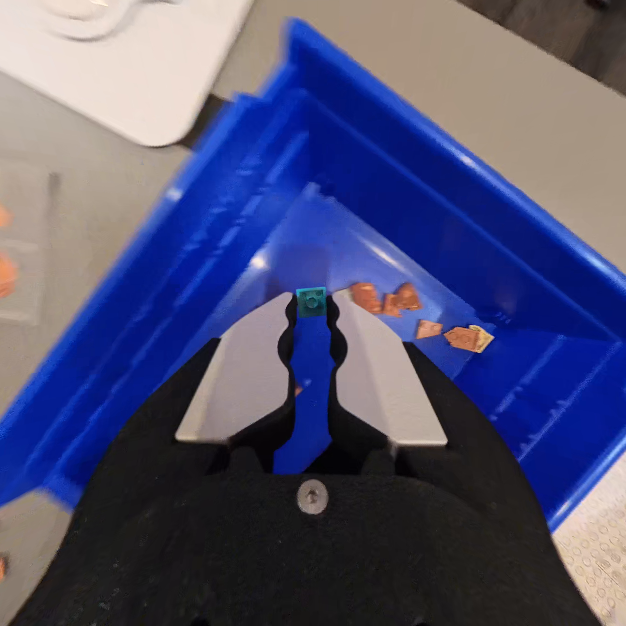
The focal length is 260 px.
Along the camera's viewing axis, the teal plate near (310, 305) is 5.7 in out.
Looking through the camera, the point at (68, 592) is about 1.6 in away.
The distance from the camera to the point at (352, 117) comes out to 4.7 in.
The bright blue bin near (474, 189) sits 4.4 in from the camera.
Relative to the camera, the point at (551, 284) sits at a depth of 5.1 in.
